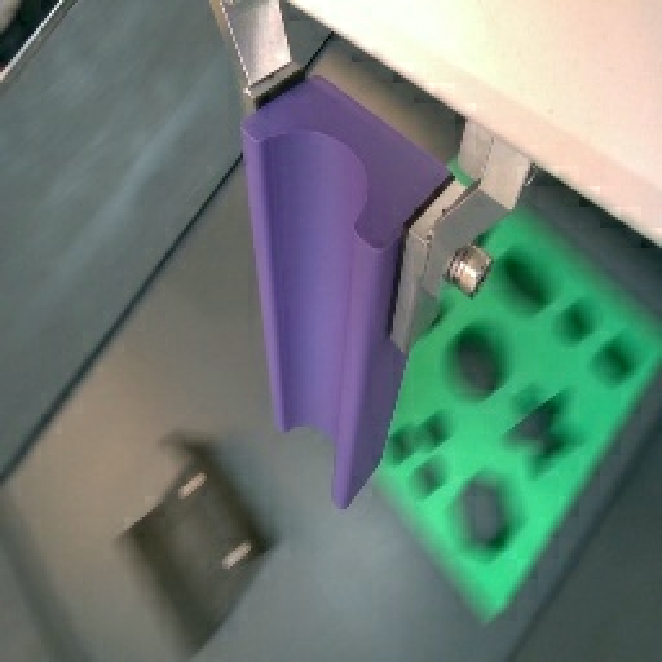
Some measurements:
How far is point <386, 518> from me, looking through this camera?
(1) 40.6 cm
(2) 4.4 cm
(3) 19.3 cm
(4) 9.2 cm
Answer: (1) 40.6 cm
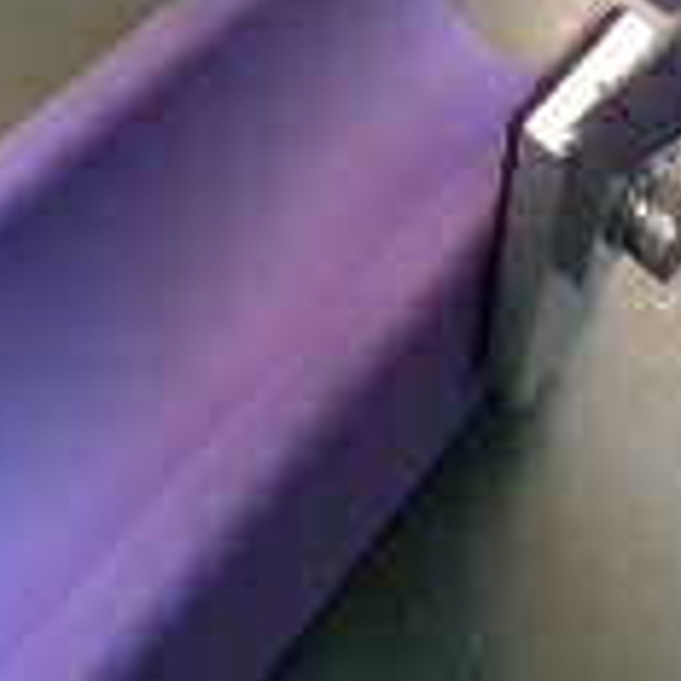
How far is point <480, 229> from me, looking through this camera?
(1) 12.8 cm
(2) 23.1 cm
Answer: (1) 12.8 cm
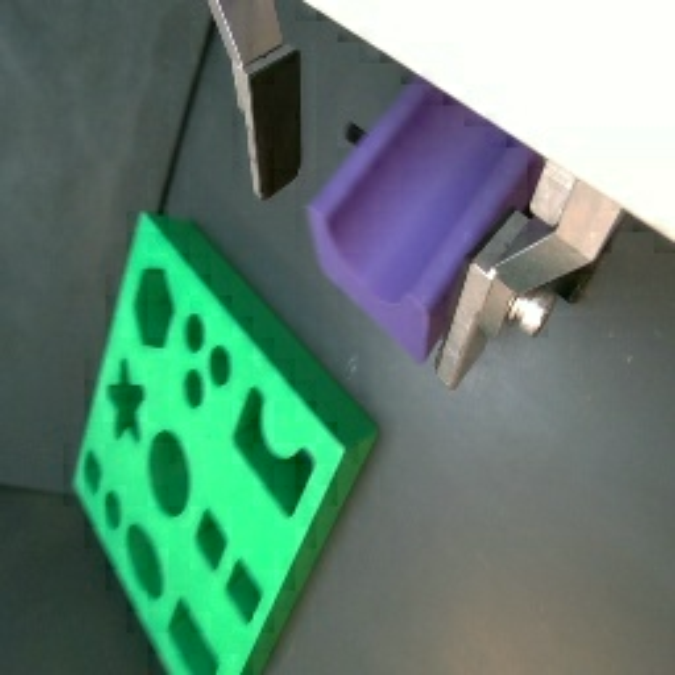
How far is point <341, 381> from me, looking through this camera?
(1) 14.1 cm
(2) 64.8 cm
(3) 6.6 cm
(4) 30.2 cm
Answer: (4) 30.2 cm
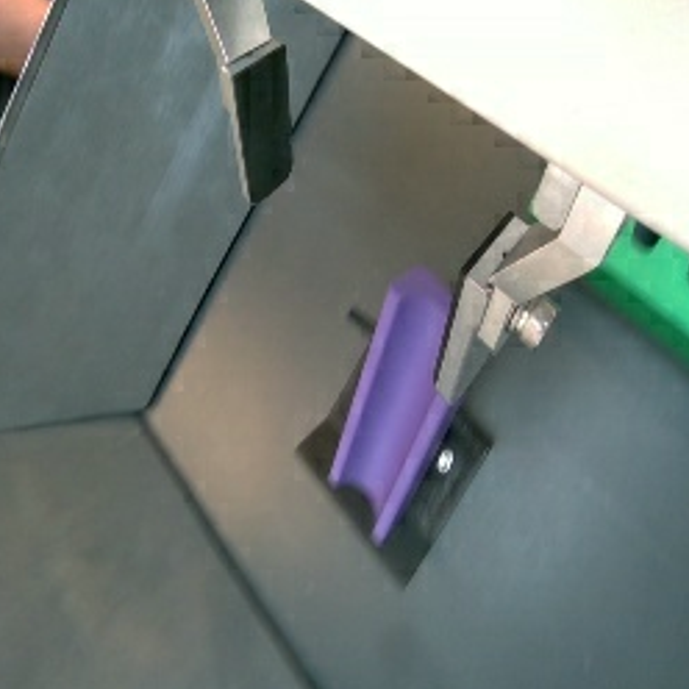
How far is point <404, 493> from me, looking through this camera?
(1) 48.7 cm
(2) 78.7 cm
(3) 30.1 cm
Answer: (3) 30.1 cm
